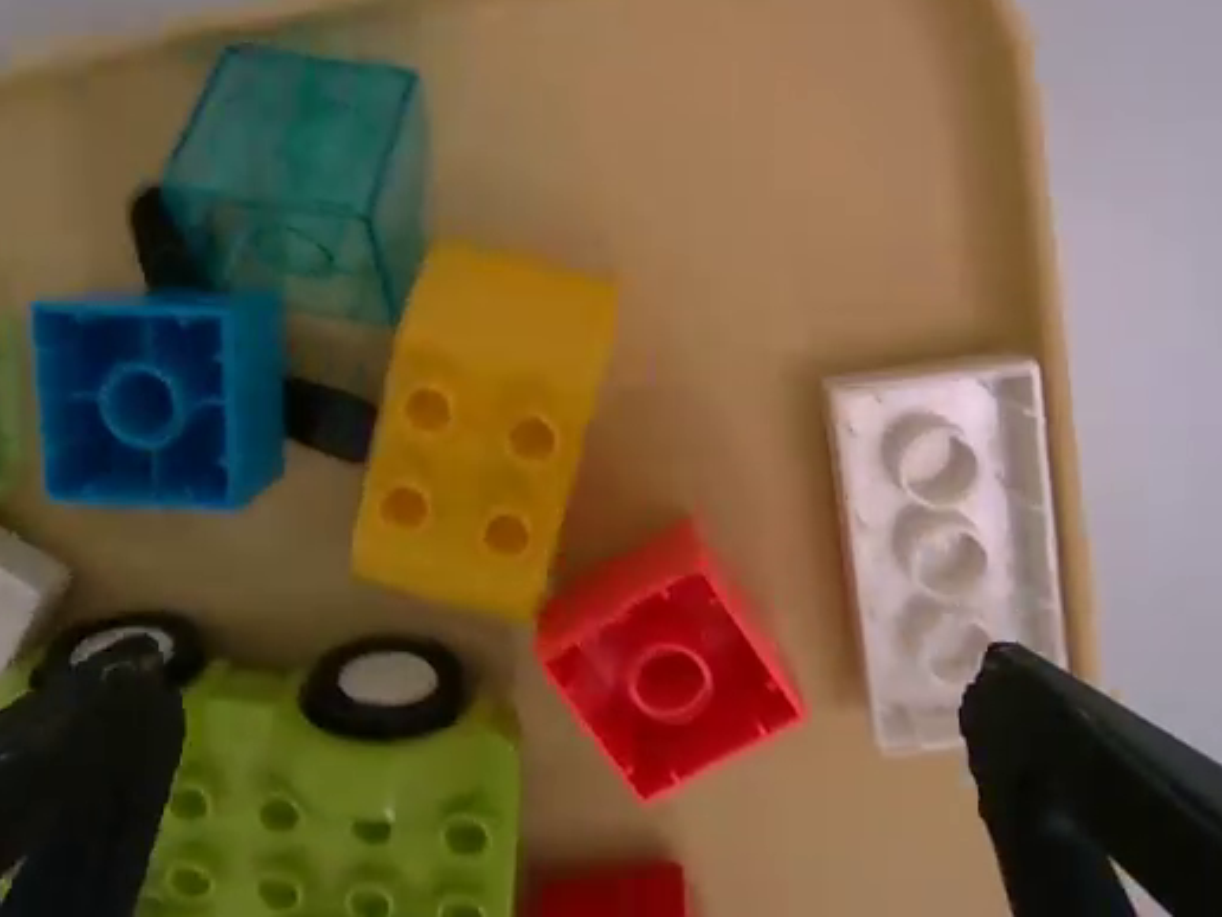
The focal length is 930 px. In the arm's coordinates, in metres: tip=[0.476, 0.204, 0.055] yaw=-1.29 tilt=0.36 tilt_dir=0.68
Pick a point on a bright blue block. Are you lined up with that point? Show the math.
Bright blue block: at (162, 404)
Going straight down, the gripper lands at: (624, 502)
Error right in the image: about -0.071 m
Error up in the image: about 0.021 m
Image right, in the arm's axes = (cos(yaw), sin(yaw)) = (cos(-1.29), sin(-1.29)) = (0.277, -0.961)
Image up, in the arm's axes = (-sin(yaw), cos(yaw)) = (0.961, 0.277)
Move = error right * image right + error up * image up = -0.071 * (0.277, -0.961) + 0.021 * (0.961, 0.277) = (0.001, 0.074) m
Target = tip + move = (0.476, 0.204) + (0.001, 0.074) = (0.477, 0.278) m
Distance to move = sqrt(0.001^2 + 0.074^2) = 0.074 m
Lined up (within 0.02 m)? 0.074 >= 0.02, so no
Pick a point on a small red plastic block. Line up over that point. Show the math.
Small red plastic block: at (671, 657)
Going straight down, the gripper lands at: (624, 502)
Error right in the image: about 0.009 m
Error up in the image: about -0.020 m
Image right, in the arm's axes = (cos(yaw), sin(yaw)) = (cos(-1.29), sin(-1.29)) = (0.277, -0.961)
Image up, in the arm's axes = (-sin(yaw), cos(yaw)) = (0.961, 0.277)
Move = error right * image right + error up * image up = 0.009 * (0.277, -0.961) + (-0.020) * (0.961, 0.277) = (-0.017, -0.014) m
Target = tip + move = (0.476, 0.204) + (-0.017, -0.014) = (0.459, 0.190) m
Distance to move = sqrt((-0.017)^2 + (-0.014)^2) = 0.022 m
Lined up to begin with (within 0.02 m)? 0.022 >= 0.02, so no
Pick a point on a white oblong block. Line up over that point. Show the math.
White oblong block: at (943, 550)
Going straight down, the gripper lands at: (624, 502)
Error right in the image: about 0.053 m
Error up in the image: about -0.005 m
Image right, in the arm's axes = (cos(yaw), sin(yaw)) = (cos(-1.29), sin(-1.29)) = (0.277, -0.961)
Image up, in the arm's axes = (-sin(yaw), cos(yaw)) = (0.961, 0.277)
Move = error right * image right + error up * image up = 0.053 * (0.277, -0.961) + (-0.005) * (0.961, 0.277) = (0.010, -0.052) m
Target = tip + move = (0.476, 0.204) + (0.010, -0.052) = (0.486, 0.152) m
Distance to move = sqrt(0.010^2 + (-0.052)^2) = 0.053 m
Lined up to begin with (within 0.02 m)? 0.053 >= 0.02, so no
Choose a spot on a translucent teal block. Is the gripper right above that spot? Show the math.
Translucent teal block: at (294, 174)
Going straight down, the gripper lands at: (624, 502)
Error right in the image: about -0.047 m
Error up in the image: about 0.056 m
Image right, in the arm's axes = (cos(yaw), sin(yaw)) = (cos(-1.29), sin(-1.29)) = (0.277, -0.961)
Image up, in the arm's axes = (-sin(yaw), cos(yaw)) = (0.961, 0.277)
Move = error right * image right + error up * image up = -0.047 * (0.277, -0.961) + 0.056 * (0.961, 0.277) = (0.041, 0.061) m
Target = tip + move = (0.476, 0.204) + (0.041, 0.061) = (0.517, 0.265) m
Distance to move = sqrt(0.041^2 + 0.061^2) = 0.073 m
Lined up (within 0.02 m)? 0.073 >= 0.02, so no
